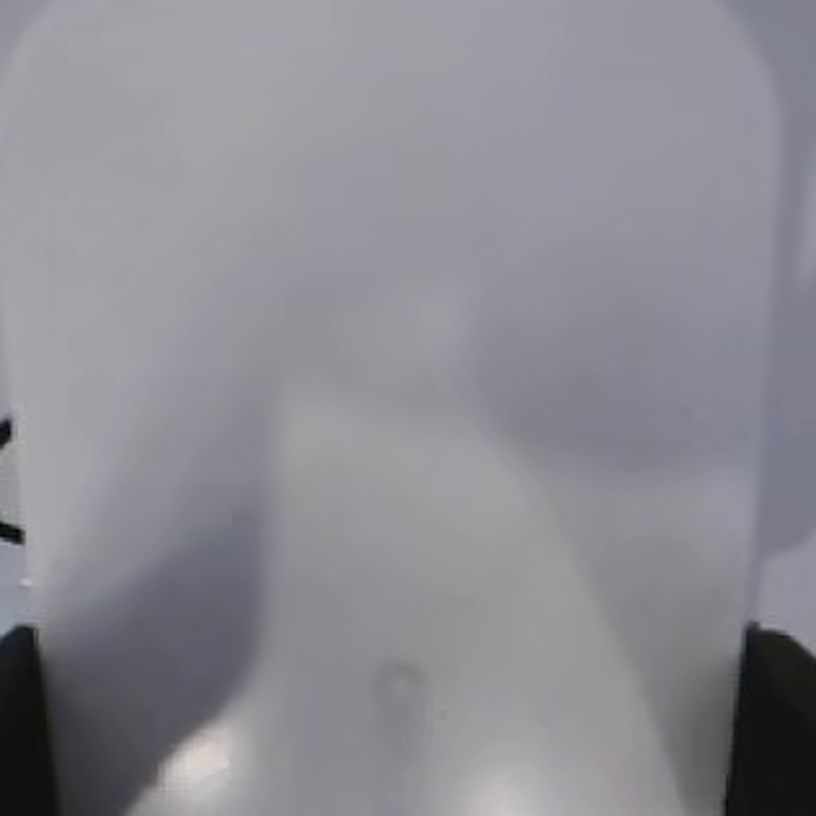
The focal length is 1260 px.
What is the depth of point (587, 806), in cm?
11.6
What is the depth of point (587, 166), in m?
0.101
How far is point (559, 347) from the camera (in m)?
0.104
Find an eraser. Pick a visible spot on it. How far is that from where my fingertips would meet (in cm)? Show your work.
Where the fingertips would meet: at (391, 704), depth ≈ 12.1 cm
Eraser: at (383, 386), depth ≈ 10.5 cm
Forward = object depth − fingertip depth = 10.5 − 12.1 = -1.6 cm
Right of the fingertips ≈ -0.1 cm
Down from the fingertips ≈ -3.0 cm
Total distance = √(forward² + right² + down²) = √((-1.6)² + (-0.1)² + (-3.0)²) = 3.4 cm
